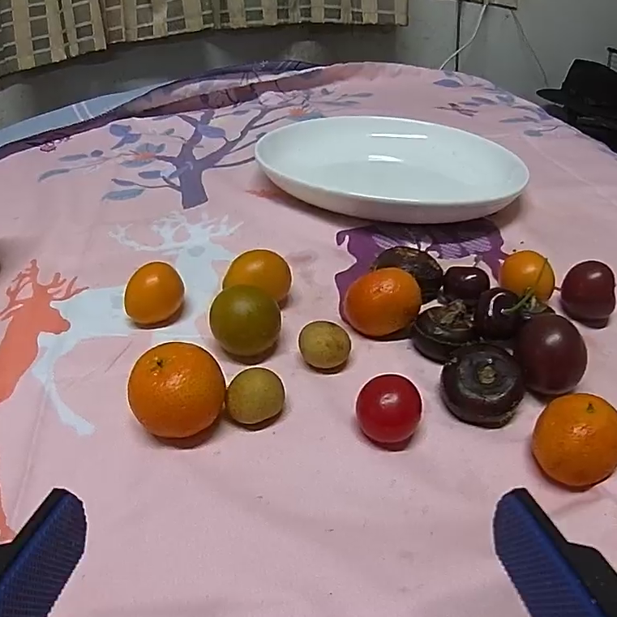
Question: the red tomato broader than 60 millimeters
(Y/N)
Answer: N.

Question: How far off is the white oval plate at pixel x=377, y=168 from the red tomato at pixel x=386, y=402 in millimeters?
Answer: About 334 millimeters.

